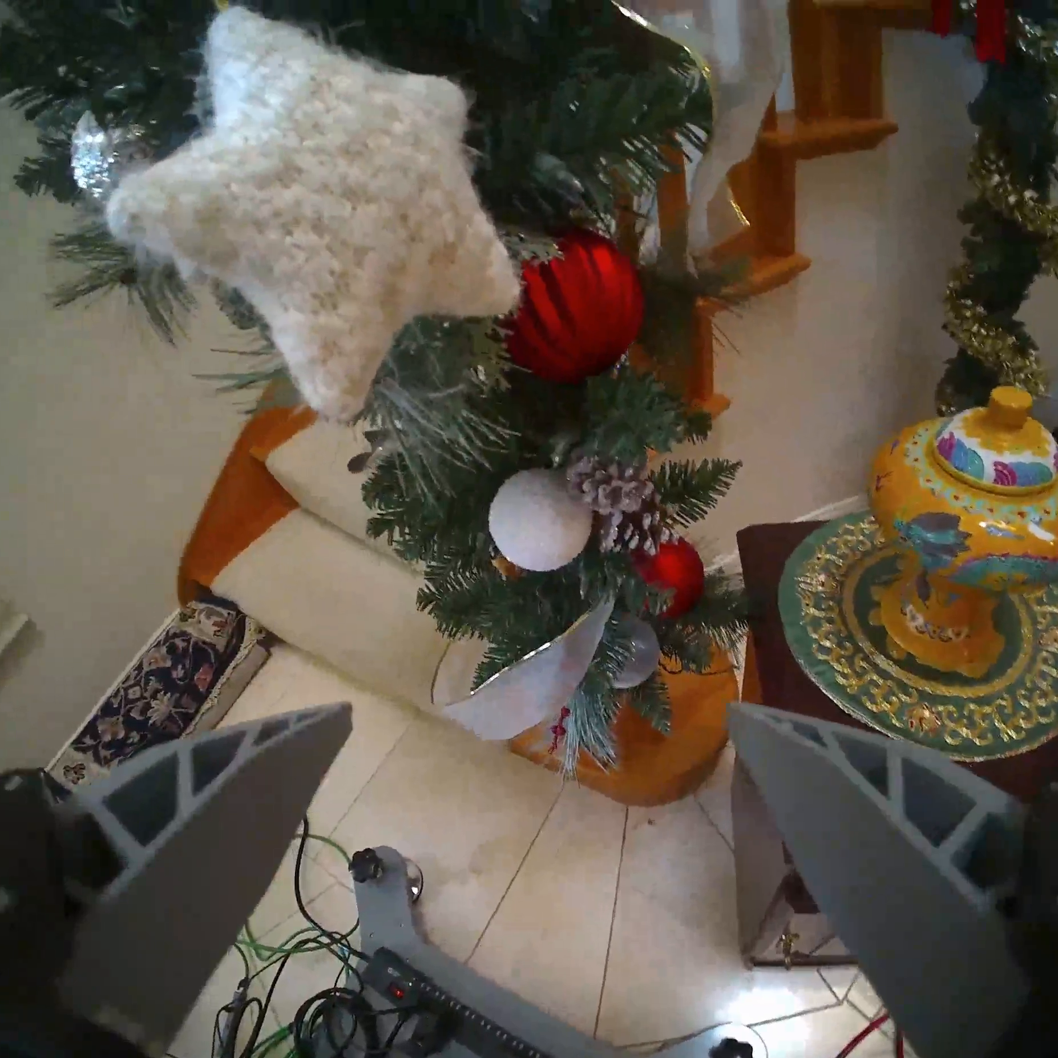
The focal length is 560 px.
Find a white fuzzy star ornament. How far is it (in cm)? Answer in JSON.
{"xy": [327, 198], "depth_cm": 12.9}
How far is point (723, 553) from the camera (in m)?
1.326
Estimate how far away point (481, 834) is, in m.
1.081
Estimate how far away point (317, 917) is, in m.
1.023
